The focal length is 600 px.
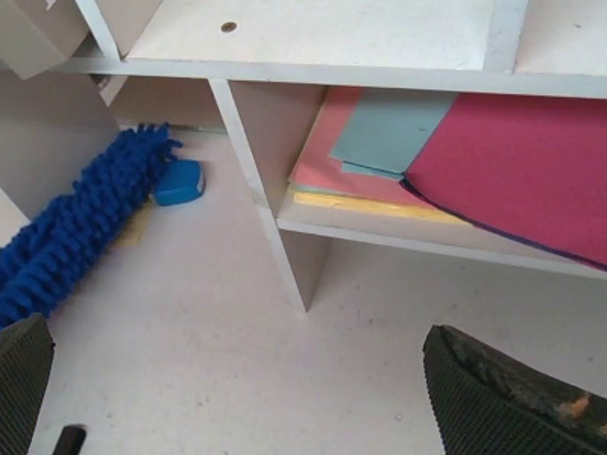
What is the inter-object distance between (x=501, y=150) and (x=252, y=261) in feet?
0.794

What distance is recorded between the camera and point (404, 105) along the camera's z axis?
406 mm

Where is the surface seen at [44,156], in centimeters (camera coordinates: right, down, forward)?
(-22.9, -6.3, 51.5)

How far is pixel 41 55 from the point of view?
0.947 ft

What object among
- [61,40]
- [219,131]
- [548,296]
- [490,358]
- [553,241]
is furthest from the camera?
[219,131]

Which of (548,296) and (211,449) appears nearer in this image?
(211,449)

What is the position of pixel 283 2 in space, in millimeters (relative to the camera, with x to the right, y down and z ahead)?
(-11, -112, 306)

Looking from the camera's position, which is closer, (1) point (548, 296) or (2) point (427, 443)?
(2) point (427, 443)

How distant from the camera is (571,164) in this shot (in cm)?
33.9

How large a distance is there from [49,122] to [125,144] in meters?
0.072

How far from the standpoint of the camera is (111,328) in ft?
1.660

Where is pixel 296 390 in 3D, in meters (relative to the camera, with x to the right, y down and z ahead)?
(-0.005, 0.122, 0.445)

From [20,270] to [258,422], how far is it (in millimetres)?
223

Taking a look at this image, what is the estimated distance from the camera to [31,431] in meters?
0.128

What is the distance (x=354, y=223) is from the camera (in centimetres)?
37.3

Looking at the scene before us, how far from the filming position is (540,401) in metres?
0.097

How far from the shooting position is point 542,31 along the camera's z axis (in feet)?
0.847

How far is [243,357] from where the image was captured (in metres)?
0.469

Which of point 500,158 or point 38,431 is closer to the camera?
point 500,158

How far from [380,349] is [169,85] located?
0.401 metres

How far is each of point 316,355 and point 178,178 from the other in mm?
227

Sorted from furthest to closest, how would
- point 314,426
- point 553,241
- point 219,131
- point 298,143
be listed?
point 219,131
point 314,426
point 298,143
point 553,241
